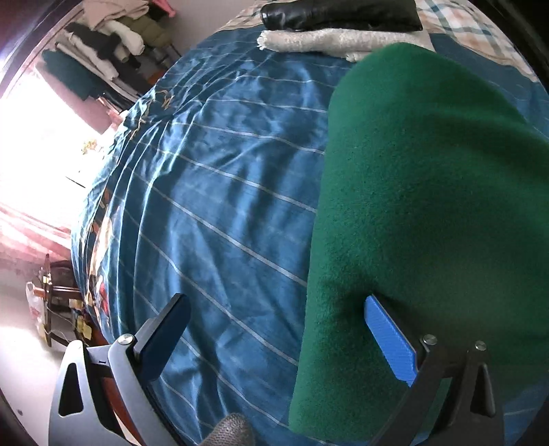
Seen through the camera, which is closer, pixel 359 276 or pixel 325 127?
pixel 359 276

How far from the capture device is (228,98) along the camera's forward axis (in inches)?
11.94

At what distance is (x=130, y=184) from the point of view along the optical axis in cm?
31.9

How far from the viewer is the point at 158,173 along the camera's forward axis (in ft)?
0.981

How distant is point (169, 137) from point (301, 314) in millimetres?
371

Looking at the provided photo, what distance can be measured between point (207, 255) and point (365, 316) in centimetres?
17.2

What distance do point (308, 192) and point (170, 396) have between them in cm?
28.9

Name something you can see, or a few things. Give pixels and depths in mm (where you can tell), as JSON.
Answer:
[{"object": "bed", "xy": [219, 191], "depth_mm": 241}, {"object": "folded black glossy garment", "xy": [336, 15]}, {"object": "folded off-white fuzzy garment", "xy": [329, 40]}]

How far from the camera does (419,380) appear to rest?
4.2cm

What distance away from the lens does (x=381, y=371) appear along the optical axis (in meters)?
0.089

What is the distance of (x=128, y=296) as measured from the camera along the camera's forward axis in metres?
0.234

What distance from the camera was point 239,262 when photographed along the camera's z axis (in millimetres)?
204

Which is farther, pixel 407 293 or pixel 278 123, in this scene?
pixel 278 123

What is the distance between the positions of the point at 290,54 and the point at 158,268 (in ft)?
1.440

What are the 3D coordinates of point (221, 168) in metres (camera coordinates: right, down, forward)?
(-0.070, -0.083, 0.253)

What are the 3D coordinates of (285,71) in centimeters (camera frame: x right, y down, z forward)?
(1.5, -28.0, 28.3)

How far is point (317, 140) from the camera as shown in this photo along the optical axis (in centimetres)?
22.1

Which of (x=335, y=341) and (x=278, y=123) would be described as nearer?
(x=335, y=341)
